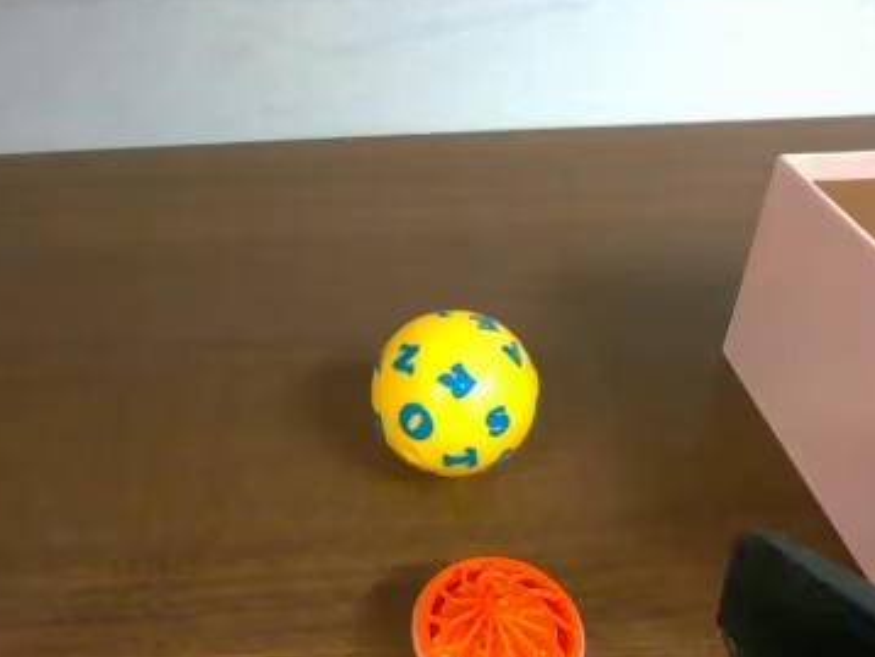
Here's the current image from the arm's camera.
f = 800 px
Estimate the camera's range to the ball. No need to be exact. 11 inches
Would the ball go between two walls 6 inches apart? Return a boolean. true
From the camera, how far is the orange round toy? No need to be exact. 10 inches
